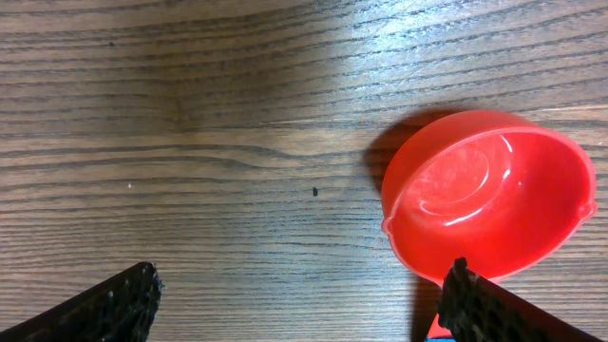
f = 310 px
Input: To center the scoop @ <488, 183> on the gripper's axis, what sideways and vertical motion is required (inches)?
Output: Correction is 3.0 in right and 0.5 in up.
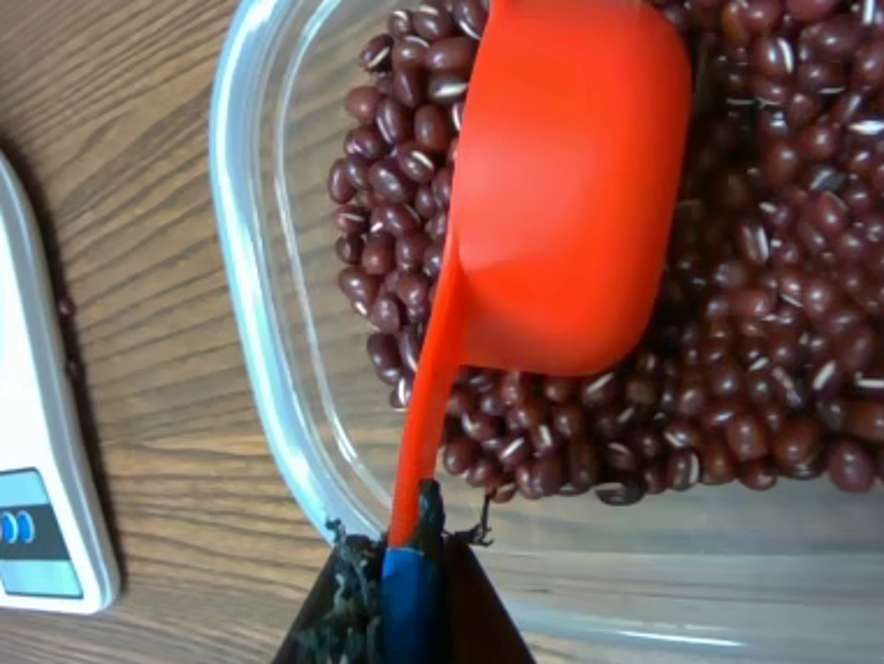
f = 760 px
Input: To center the red-orange scoop @ <567, 170> on the gripper's axis, what sideways and vertical motion is required (inches)?
Output: Correction is 0.7 in right and 1.8 in up.
